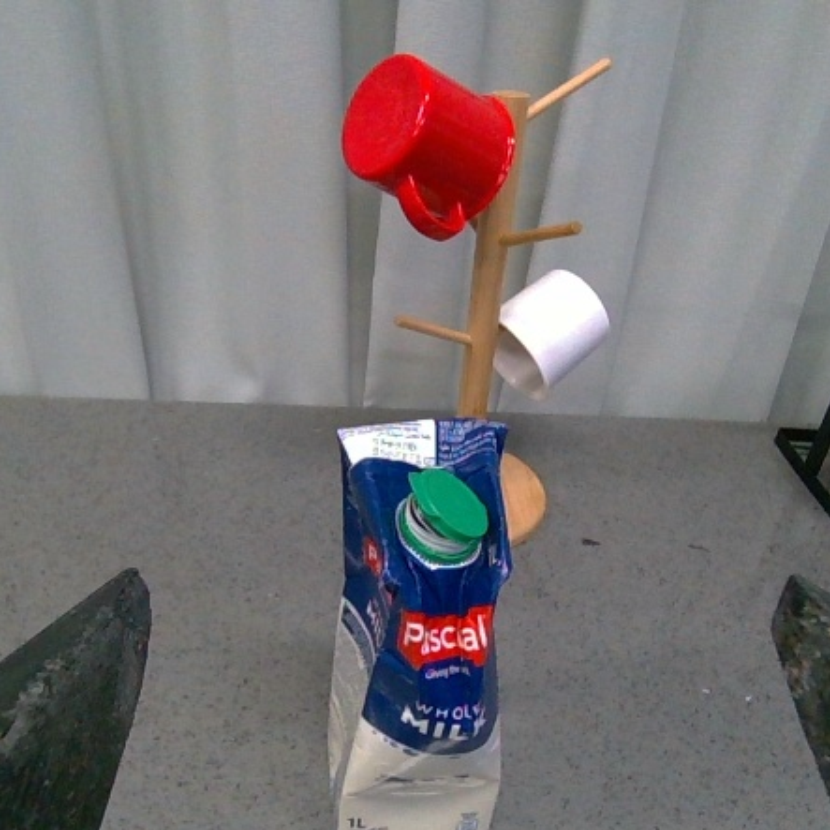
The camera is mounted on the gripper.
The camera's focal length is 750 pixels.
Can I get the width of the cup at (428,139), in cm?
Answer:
Approximately 6.6 cm.
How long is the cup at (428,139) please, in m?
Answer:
Approximately 0.094 m.
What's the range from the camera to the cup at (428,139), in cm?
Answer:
Approximately 38.0 cm.
